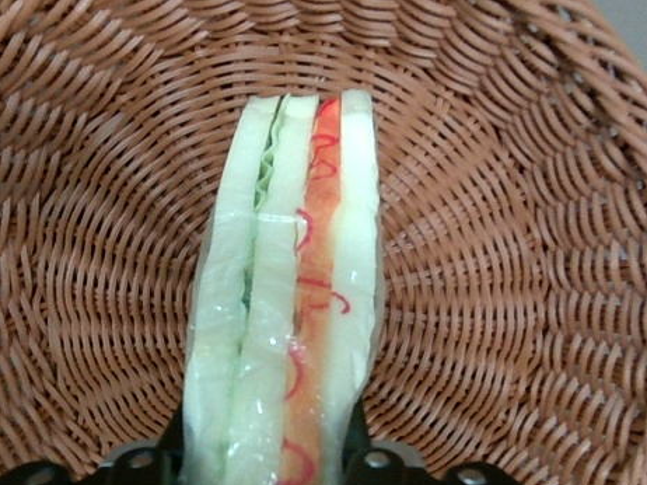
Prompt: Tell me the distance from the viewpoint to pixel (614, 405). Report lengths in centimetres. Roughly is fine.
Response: Roughly 20 cm.

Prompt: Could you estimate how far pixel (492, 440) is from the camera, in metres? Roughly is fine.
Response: Roughly 0.24 m from the viewpoint.

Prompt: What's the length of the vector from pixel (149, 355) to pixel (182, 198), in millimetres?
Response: Somewhere around 70 mm.

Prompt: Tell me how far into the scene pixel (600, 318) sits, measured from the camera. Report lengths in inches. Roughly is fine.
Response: Looks like 8 in.

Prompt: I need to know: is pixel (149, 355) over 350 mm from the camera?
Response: no

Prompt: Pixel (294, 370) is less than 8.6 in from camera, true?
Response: yes

